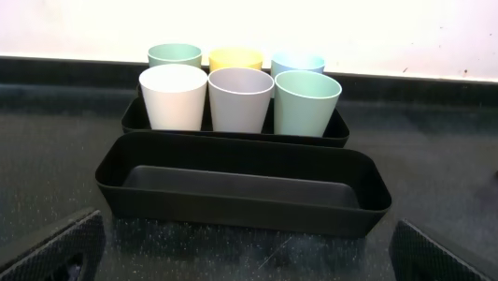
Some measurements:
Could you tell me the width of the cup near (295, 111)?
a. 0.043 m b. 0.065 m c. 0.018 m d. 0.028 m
b. 0.065 m
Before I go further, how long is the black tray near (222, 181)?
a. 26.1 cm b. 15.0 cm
a. 26.1 cm
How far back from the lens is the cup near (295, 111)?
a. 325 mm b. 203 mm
a. 325 mm
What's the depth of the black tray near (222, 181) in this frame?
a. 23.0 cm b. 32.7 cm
b. 32.7 cm
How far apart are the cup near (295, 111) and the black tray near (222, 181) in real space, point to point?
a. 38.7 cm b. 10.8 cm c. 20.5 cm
b. 10.8 cm
